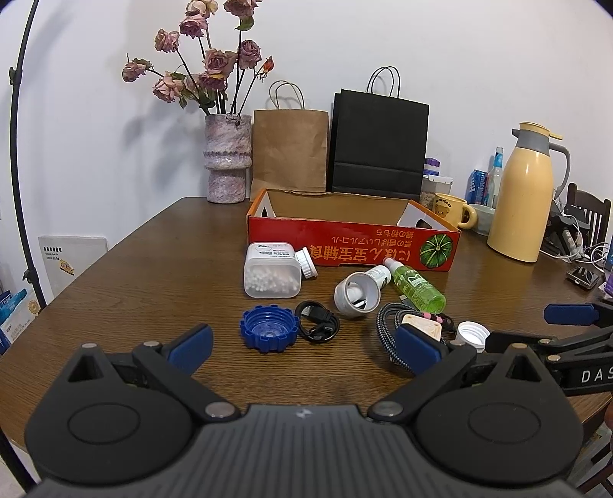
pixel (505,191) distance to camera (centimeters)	51.6
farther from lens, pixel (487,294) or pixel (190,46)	pixel (190,46)
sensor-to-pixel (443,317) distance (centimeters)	28.0
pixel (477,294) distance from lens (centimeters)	37.1
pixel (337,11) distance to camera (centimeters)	62.4
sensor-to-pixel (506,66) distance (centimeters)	67.9
